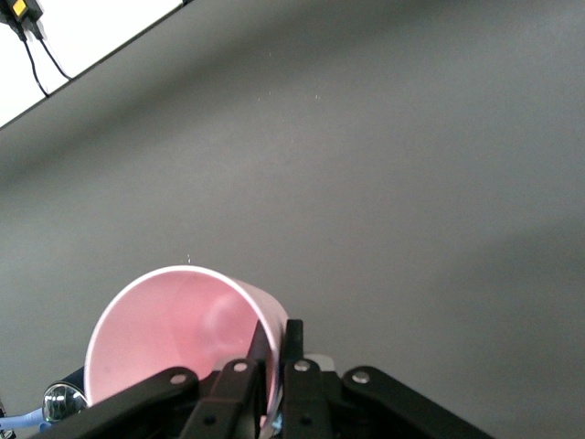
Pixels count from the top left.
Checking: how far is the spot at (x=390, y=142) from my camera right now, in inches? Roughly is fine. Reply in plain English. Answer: The distance between the lens and the spot at (x=390, y=142) is 22 inches.
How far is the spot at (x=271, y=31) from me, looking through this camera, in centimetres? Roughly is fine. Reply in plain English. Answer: The spot at (x=271, y=31) lies at roughly 58 centimetres from the camera.
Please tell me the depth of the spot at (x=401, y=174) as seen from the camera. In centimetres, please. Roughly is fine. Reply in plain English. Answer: In camera coordinates, the spot at (x=401, y=174) has a depth of 56 centimetres.
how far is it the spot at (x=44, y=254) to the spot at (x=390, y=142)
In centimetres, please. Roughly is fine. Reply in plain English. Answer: The distance from the spot at (x=44, y=254) to the spot at (x=390, y=142) is 83 centimetres.
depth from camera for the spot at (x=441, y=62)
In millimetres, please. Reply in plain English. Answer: The distance between the lens and the spot at (x=441, y=62) is 513 millimetres.
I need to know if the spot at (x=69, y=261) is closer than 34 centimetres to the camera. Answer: No.
